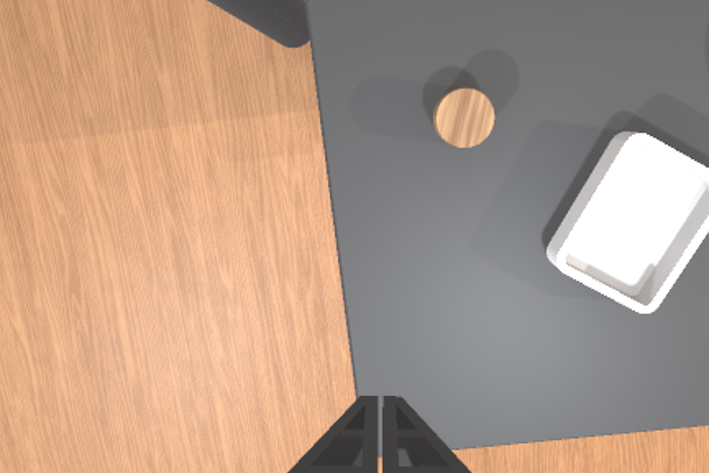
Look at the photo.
<question>right shift needed to reach the cylinder?</question>
<answer>yes</answer>
<question>right shift needed to reach the tray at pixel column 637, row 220?</question>
<answer>yes</answer>
<question>right shift needed to reach the spot at pixel column 591, row 32?</question>
<answer>yes</answer>
<question>right shift needed to reach the spot at pixel column 337, row 135?</question>
<answer>no</answer>
<question>right shift needed to reach the spot at pixel column 644, row 281?</question>
<answer>yes</answer>
